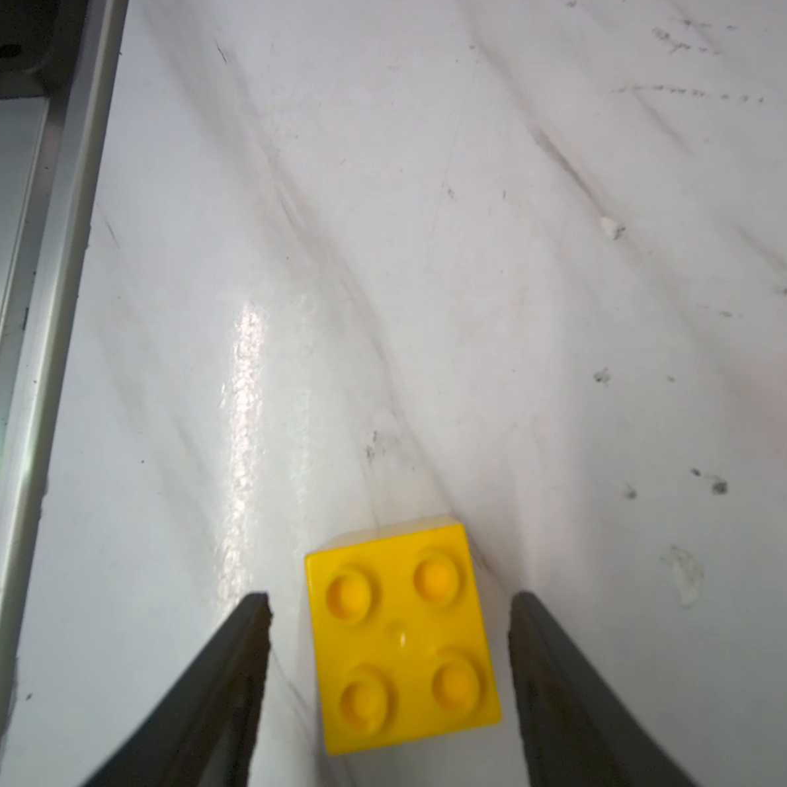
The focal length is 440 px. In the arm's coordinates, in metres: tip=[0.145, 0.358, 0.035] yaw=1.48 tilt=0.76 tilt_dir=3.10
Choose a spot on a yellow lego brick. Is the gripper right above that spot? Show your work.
Yellow lego brick: pixel (403, 635)
Going straight down, the gripper lands at: (390, 626)
Offset right in the image ≈ 0.003 m
Offset up in the image ≈ 0.000 m
Image right, in the arm's axes = (cos(yaw), sin(yaw)) = (cos(1.48), sin(1.48)) = (0.091, 0.996)
Image up, in the arm's axes = (-sin(yaw), cos(yaw)) = (-0.996, 0.091)
Move = offset right × image right + offset up × image up = 0.003 × (0.091, 0.996) + 0.000 × (-0.996, 0.091) = (0.000, 0.003) m
Goal = tip + move = (0.145, 0.358) + (0.000, 0.003) = (0.145, 0.361) m
Length of the move = √(0.000² + 0.003²) = 0.003 m
Lined up (within 0.02 m)? 0.003 < 0.02, so yes
